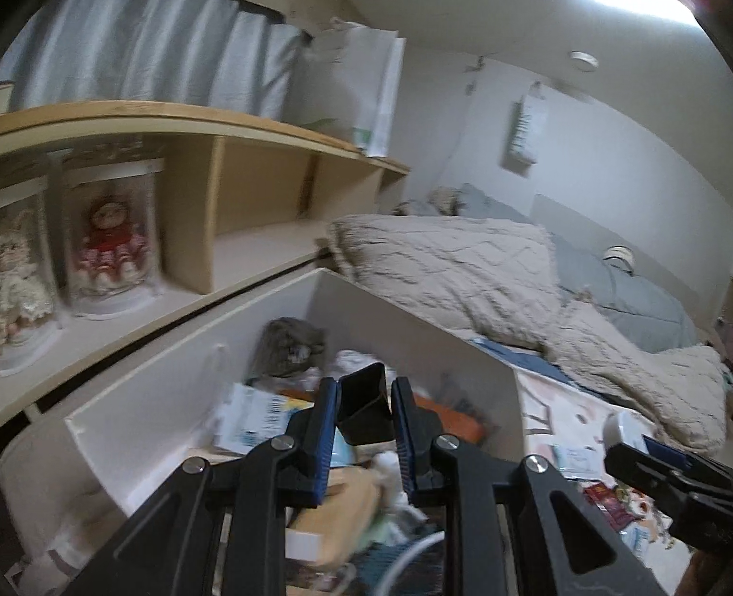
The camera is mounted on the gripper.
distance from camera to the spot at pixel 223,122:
31.3 centimeters.
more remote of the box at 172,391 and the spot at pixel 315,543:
The box at 172,391.
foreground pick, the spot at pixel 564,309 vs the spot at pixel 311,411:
The spot at pixel 311,411.
